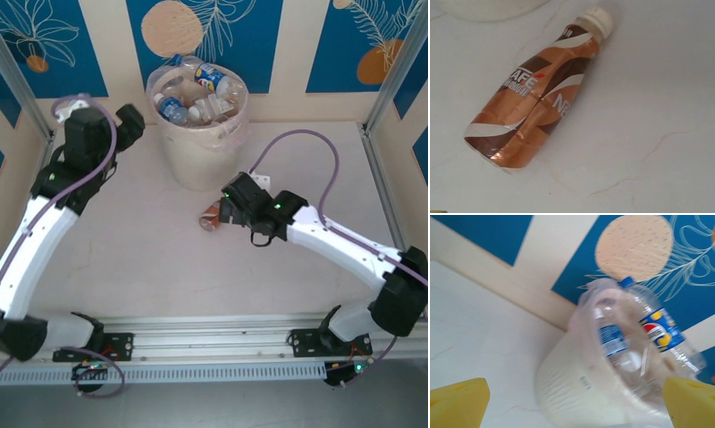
What's farther from the viewpoint: the brown coffee bottle located at (537, 106) or the spot at (431, 206)?
=> The spot at (431, 206)
depth check: the spot at (528, 77) vs the spot at (653, 17), which is farther
=> The spot at (653, 17)
What's the distance from my viewpoint to the spot at (578, 146)?
=> 268 mm
What's the camera's distance to the spot at (602, 1)?
=> 295 mm
